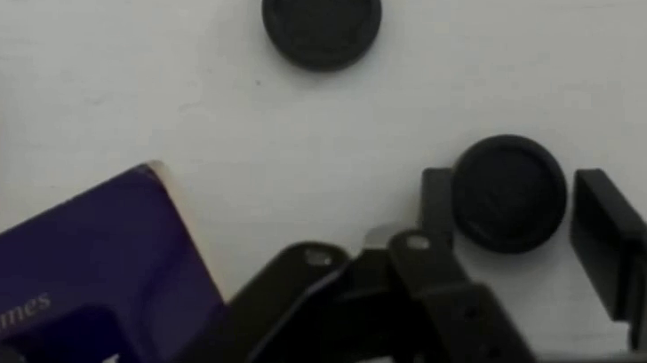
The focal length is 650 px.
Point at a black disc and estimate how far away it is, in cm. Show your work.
Pixel: (508, 195)
Edge pixels: (509, 135), (509, 253)
Size in the image = 253 - 135 = 118 px
Real size ≈ 3.0 cm
Distance = focal length · real size / size in the image = 650 · 3.0 / 118 = 16.5 cm
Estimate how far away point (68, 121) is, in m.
0.166
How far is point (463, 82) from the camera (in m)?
0.178
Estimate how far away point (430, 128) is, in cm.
17.5
